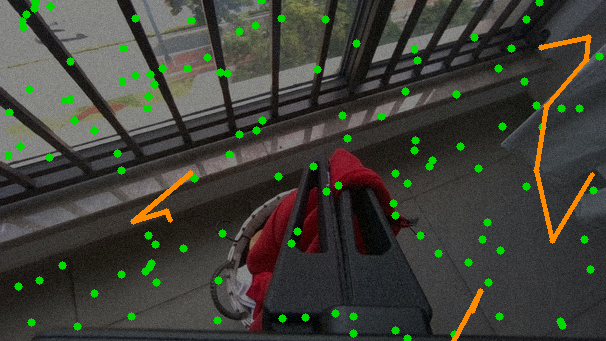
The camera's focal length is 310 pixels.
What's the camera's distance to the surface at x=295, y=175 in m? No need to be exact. 1.2 metres
